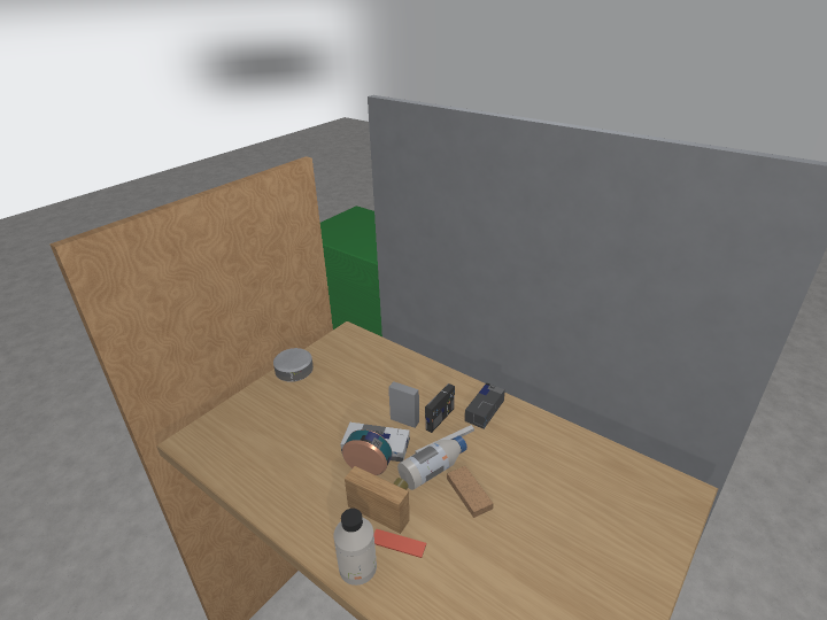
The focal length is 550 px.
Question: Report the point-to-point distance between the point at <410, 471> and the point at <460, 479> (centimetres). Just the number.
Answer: 9.1

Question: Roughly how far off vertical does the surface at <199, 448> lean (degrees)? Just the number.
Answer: 90

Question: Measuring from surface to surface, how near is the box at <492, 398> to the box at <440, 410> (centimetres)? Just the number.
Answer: 3.5

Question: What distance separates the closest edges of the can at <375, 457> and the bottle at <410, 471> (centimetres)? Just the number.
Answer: 1.6

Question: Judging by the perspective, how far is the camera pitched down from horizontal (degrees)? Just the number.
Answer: 33

